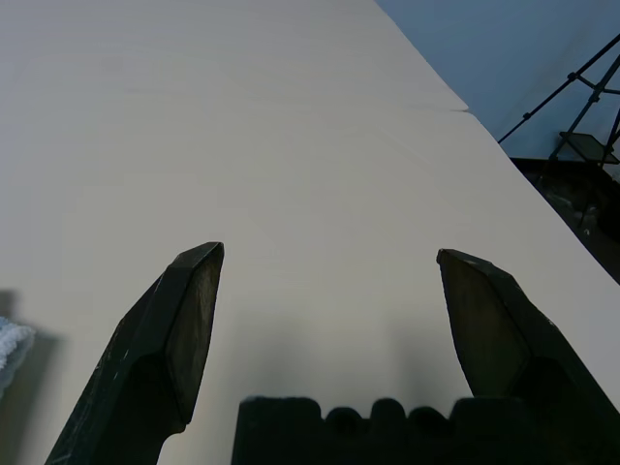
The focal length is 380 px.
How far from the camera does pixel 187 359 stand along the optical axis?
8.0 cm

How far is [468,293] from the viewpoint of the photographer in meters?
0.10

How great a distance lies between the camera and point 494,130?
1728mm

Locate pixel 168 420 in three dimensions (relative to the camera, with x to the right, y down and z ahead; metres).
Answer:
(-0.027, 0.037, 0.075)

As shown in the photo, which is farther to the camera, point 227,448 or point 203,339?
point 227,448

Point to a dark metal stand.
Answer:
(586, 109)

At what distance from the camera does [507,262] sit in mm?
238

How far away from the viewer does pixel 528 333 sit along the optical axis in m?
0.08

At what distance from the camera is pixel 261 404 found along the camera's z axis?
6.2 centimetres

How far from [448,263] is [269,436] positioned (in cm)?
7.6

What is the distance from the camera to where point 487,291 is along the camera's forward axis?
0.302 ft

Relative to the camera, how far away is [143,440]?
2.59 inches

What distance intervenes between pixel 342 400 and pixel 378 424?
113 mm

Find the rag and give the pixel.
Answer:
(11, 345)

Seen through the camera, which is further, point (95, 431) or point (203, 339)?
point (203, 339)

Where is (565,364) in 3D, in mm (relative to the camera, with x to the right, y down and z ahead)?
(50, 25, 72)

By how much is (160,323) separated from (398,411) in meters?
0.05

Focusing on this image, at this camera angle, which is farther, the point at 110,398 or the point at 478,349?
the point at 478,349
